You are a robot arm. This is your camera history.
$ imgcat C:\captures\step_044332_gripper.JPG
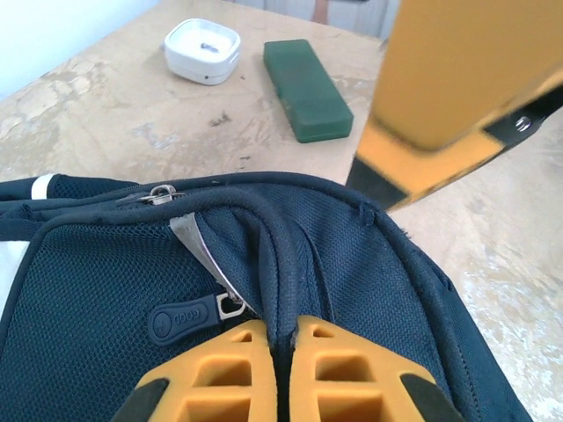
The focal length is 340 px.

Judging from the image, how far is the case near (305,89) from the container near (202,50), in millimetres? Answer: around 155 mm
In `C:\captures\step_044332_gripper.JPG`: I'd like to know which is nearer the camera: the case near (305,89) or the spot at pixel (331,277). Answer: the spot at pixel (331,277)
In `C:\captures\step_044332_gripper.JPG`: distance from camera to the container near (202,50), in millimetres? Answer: around 465 mm
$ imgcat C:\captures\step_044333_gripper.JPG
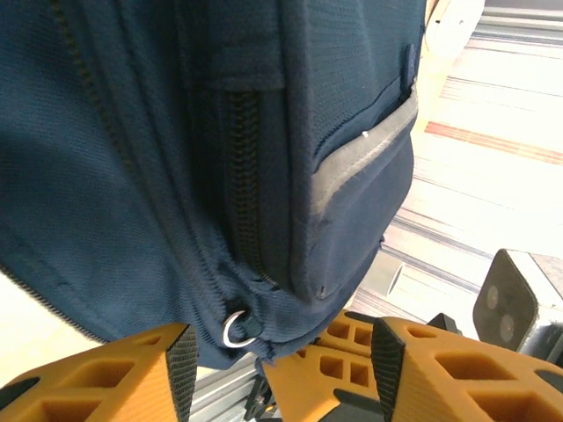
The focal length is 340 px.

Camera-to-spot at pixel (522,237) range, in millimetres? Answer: around 674 mm
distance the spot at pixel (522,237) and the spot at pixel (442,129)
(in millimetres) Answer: around 278 mm
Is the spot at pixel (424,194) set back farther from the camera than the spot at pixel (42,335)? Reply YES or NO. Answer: YES
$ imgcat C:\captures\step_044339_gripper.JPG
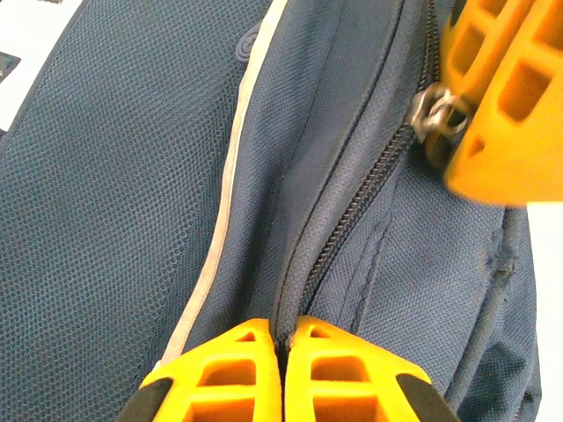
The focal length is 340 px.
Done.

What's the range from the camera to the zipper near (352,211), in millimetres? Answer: around 88 mm
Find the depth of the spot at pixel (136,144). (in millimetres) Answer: around 133 mm
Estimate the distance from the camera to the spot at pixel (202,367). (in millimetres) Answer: around 68 mm
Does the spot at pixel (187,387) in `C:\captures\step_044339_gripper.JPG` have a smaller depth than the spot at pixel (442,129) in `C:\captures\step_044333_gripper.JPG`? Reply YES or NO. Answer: YES
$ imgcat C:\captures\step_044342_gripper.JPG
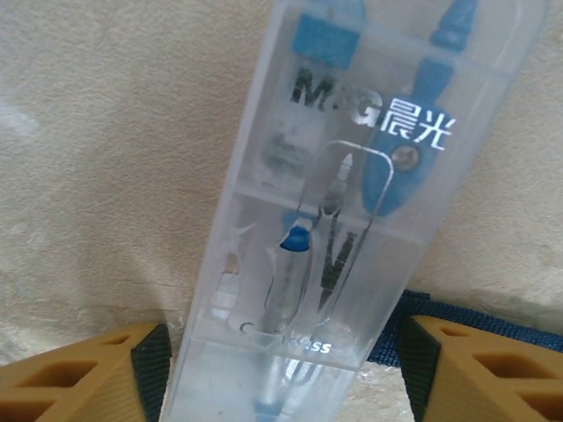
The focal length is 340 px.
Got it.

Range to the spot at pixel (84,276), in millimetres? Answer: around 87 mm
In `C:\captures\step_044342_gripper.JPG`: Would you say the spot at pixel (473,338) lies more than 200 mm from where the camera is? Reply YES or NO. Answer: NO
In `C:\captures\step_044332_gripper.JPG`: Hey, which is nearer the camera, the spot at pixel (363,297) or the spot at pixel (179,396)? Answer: the spot at pixel (179,396)
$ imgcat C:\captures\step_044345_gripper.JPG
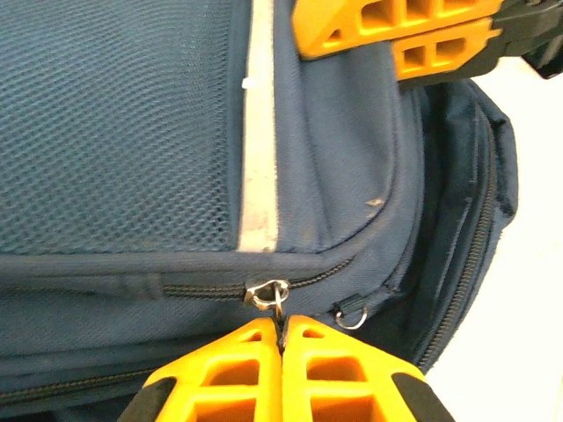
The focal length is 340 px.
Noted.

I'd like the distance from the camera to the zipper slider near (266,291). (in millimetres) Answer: around 95 mm
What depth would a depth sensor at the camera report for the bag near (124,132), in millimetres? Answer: around 83 mm
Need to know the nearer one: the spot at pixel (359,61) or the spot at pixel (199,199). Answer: the spot at pixel (199,199)
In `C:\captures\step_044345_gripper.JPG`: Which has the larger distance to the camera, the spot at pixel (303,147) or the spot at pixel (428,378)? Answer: the spot at pixel (428,378)
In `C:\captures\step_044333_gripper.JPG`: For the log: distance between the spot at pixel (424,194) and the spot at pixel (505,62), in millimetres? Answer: around 323 mm
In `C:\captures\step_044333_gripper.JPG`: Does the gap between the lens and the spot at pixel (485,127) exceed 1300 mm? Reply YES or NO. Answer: NO
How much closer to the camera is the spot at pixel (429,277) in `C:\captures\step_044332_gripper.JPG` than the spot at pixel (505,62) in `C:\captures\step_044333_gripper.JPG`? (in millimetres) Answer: 618 mm
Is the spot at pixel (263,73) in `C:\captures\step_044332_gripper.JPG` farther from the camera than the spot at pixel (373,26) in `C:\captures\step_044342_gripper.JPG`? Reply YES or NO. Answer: YES
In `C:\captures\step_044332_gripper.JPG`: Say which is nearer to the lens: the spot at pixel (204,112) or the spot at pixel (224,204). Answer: the spot at pixel (224,204)
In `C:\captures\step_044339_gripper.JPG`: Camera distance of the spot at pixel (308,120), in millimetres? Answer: around 113 mm
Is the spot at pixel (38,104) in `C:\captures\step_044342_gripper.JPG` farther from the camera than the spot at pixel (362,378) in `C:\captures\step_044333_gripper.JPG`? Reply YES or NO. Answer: NO
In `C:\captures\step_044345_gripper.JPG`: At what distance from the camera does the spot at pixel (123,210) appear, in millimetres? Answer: around 76 mm
